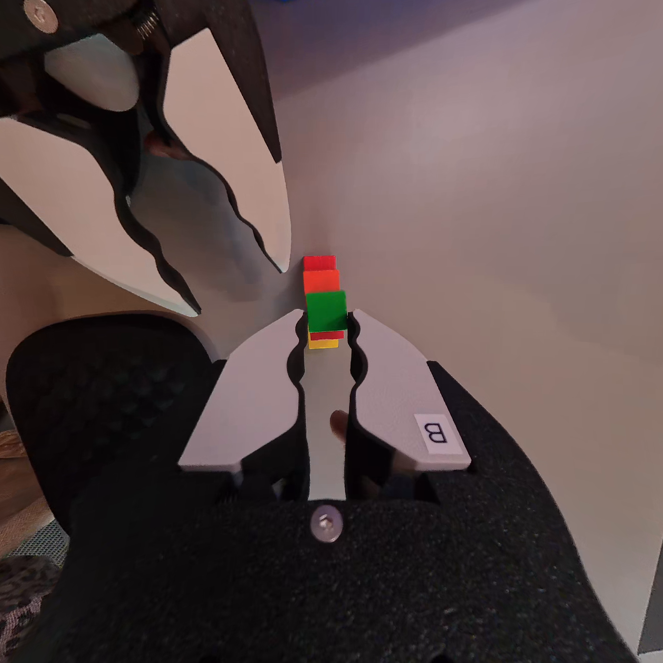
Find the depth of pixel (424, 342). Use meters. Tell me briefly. Looks like 0.218 m.
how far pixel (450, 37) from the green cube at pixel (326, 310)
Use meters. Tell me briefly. roughly 0.187 m
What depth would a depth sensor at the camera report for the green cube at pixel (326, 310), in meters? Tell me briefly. Its depth is about 0.141 m.
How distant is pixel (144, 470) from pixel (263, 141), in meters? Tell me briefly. Looks like 0.112 m.
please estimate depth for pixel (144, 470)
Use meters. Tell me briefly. Somewhere near 0.062 m.
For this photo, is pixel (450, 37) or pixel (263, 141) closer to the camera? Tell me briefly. I'd say pixel (263, 141).
